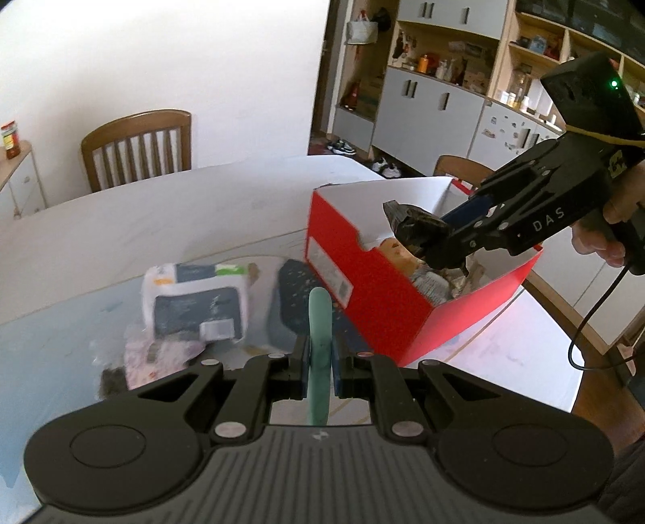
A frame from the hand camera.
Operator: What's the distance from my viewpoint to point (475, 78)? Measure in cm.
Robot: Looks like 171.9 cm.
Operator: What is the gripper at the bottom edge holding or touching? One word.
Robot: Stick
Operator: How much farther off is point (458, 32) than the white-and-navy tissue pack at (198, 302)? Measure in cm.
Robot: Roughly 128.7 cm.
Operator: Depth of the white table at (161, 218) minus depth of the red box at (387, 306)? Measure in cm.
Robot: Around 17.0 cm deeper.
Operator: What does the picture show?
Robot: A hand-held black gripper reaches into a red box on a white table, with packets beside it and a kitchen area behind.
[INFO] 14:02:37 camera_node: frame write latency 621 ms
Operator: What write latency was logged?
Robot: The logged write latency was 621 ms.
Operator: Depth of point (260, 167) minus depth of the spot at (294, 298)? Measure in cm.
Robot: About 27.0 cm further away.
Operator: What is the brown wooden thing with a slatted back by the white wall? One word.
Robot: Chair
